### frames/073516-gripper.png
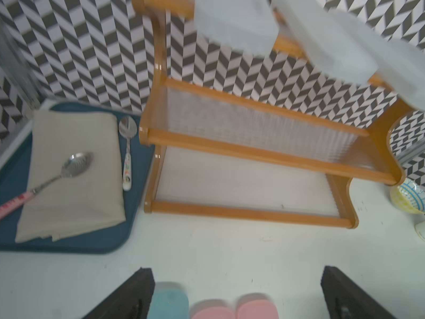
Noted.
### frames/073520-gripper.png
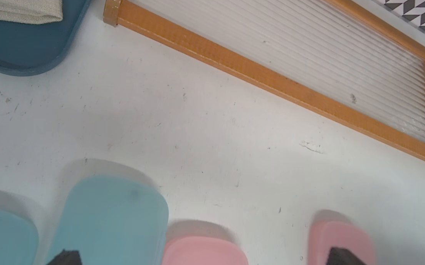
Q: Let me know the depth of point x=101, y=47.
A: 0.231 m
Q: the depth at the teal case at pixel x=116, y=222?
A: 0.202 m
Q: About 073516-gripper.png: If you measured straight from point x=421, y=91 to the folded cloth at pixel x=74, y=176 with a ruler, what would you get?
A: 0.553 m
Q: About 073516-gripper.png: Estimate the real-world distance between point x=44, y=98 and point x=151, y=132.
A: 0.409 m
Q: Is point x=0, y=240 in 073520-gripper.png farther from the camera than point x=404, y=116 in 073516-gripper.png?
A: no
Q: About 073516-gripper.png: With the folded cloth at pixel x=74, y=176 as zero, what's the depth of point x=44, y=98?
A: 0.119 m
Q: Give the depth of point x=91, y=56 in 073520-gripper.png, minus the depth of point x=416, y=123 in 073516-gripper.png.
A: -0.298 m
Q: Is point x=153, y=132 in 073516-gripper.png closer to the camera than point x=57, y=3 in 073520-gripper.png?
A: no
